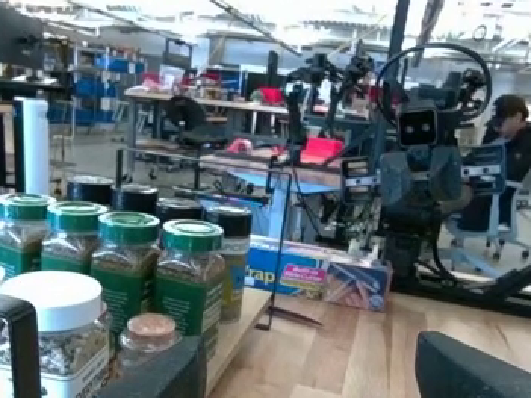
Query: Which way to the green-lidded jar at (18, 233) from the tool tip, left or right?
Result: It's left for the green-lidded jar at (18, 233).
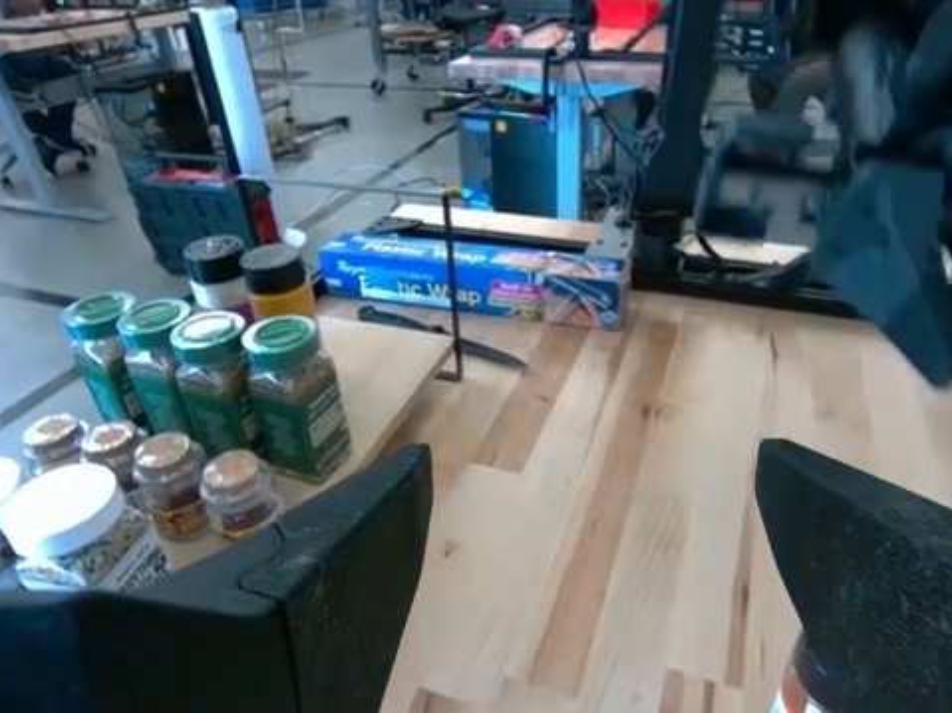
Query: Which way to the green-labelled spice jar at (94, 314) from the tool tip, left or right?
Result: It's left for the green-labelled spice jar at (94, 314).
